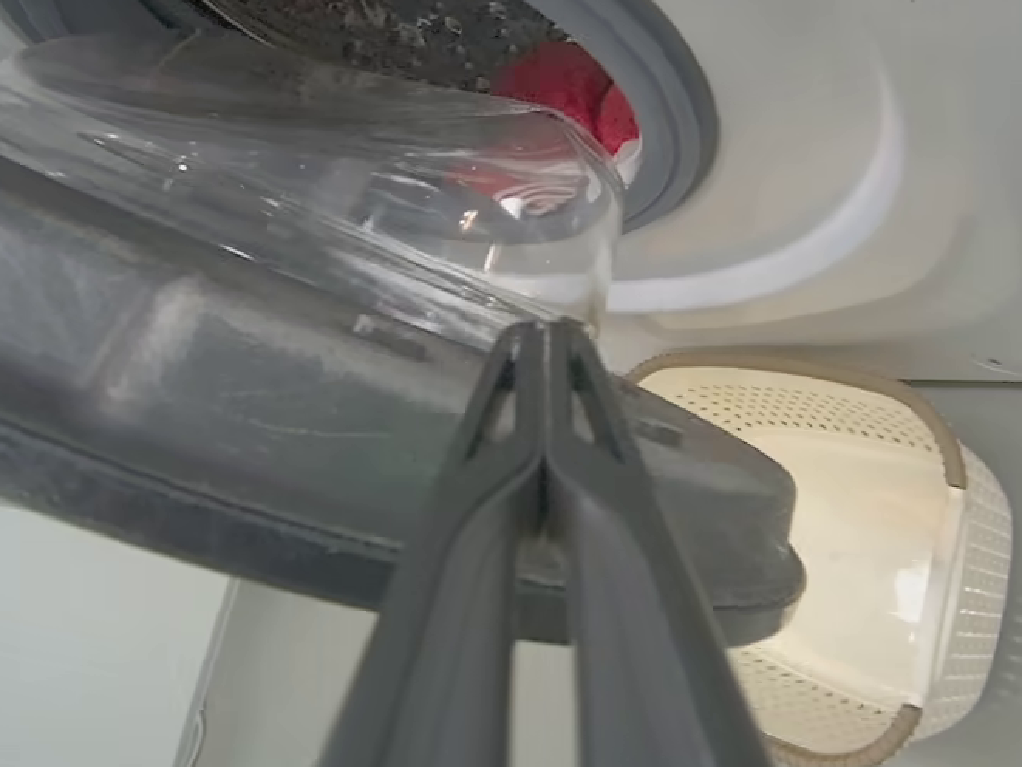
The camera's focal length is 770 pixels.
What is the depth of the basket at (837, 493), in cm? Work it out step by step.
Actual size ≈ 24.7 cm
Endpoints: (789, 359), (924, 735)
Size in the image = √((924 − 789)² + (735 − 359)²) = 400 px
Depth = focal length × actual size / size in the image = 770 × 24.7 / 400 = 47.5 cm
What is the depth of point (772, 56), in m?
0.269
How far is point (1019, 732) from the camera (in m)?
0.459
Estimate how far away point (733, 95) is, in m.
0.296
